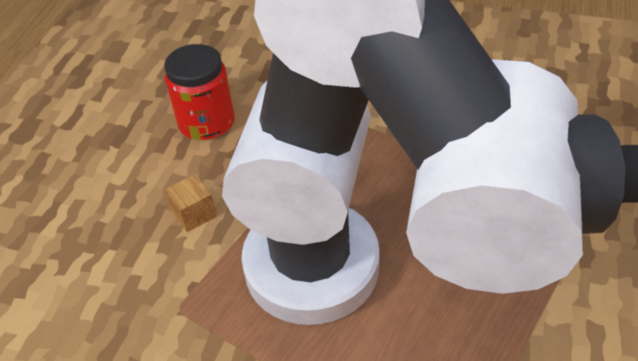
| the block at <191, 202> distance from viewpoint (inches) | 32.0 |
| camera-to-jar at <199, 91> distance (inches) | 34.3 |
| which nearer the surface at <198, 198> or the surface at <297, 197> | surface at <297, 197> |
| the surface at <89, 205> depth from viewpoint (inches) | 34.3 |
| the surface at <208, 220> depth (from camera) (inches) | 33.2 |
| the surface at <191, 235> camera depth (inches) | 32.7 |
| point-to-point distance the block at <191, 202>–the surface at <198, 198> (inches) | 0.3 |
| camera-nearest of the surface at <330, 61> and the surface at <198, 220> | surface at <330, 61> |
